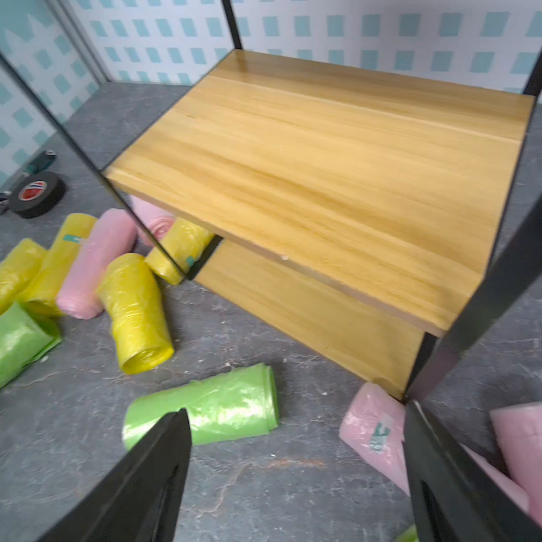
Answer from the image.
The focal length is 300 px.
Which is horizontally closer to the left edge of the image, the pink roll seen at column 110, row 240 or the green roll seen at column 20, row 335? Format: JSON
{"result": "the green roll"}
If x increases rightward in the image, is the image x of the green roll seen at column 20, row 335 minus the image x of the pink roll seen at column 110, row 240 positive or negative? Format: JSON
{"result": "negative"}
